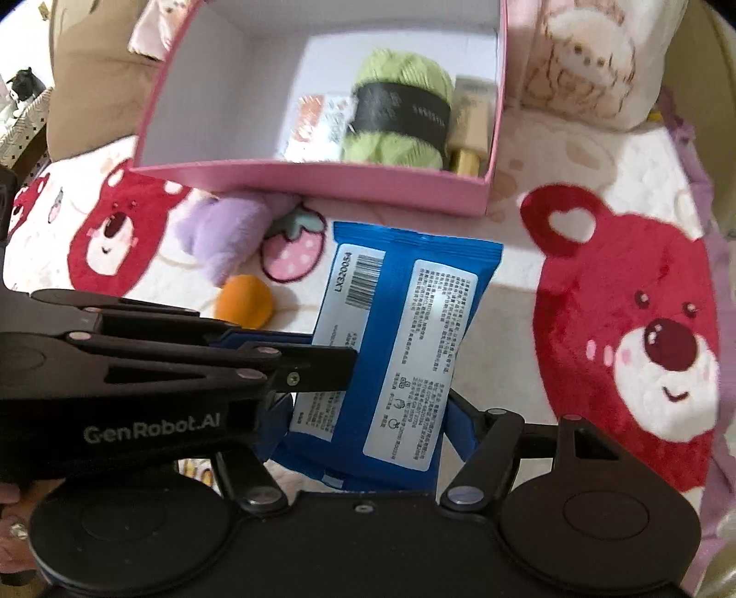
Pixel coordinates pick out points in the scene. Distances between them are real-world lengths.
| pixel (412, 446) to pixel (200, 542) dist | 86 mm |
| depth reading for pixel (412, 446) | 116 mm |
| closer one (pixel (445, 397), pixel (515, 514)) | pixel (515, 514) |
